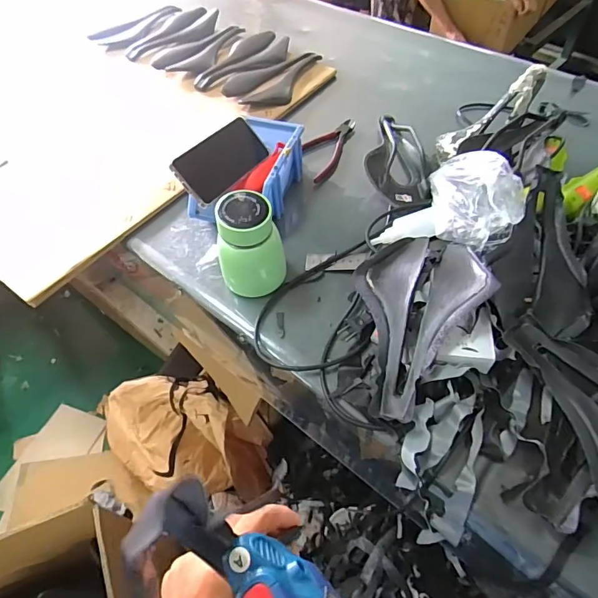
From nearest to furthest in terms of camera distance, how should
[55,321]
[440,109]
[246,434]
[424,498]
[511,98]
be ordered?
[424,498] < [511,98] < [440,109] < [246,434] < [55,321]

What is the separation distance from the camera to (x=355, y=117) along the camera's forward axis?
78.5 cm

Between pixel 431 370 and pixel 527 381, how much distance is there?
0.108m

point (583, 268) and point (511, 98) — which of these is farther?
point (511, 98)

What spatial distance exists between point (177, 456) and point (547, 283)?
0.924 meters

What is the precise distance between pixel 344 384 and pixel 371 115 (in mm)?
520

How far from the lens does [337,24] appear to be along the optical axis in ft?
3.420

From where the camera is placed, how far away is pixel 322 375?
0.496 m

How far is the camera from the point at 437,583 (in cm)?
90.3

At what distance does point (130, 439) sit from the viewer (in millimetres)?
1182

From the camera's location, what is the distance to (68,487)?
1.251m

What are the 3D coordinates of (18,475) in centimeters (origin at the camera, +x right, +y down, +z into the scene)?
(-80.4, 50.5, 125.9)

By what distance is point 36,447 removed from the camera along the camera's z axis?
4.309 feet

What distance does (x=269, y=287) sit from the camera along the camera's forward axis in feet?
1.861

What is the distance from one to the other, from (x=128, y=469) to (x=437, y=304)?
3.605 ft

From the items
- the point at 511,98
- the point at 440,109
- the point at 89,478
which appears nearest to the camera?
the point at 511,98

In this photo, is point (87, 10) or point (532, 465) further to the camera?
point (87, 10)

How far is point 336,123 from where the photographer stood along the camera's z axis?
0.773 meters

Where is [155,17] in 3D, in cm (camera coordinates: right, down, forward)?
(-34.0, -66.7, 104.0)

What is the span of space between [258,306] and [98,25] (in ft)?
2.976

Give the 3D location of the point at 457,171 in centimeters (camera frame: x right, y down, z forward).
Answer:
(20.3, -16.4, 56.3)

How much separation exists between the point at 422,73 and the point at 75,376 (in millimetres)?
1367

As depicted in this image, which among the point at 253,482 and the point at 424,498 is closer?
the point at 424,498
